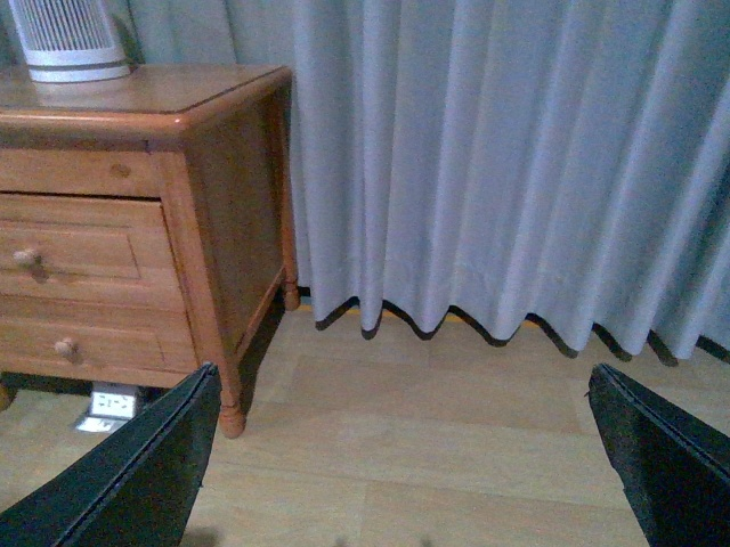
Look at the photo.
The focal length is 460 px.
- The spot at pixel (436, 206) farther than the spot at pixel (540, 51) by?
- ~13.3 centimetres
- If I'm looking through this camera, how far away is the spot at pixel (95, 57)?
- ~63.0 centimetres
- What's nearer the camera in this picture, the spot at pixel (388, 133) or the spot at pixel (415, 231)?
- the spot at pixel (388, 133)
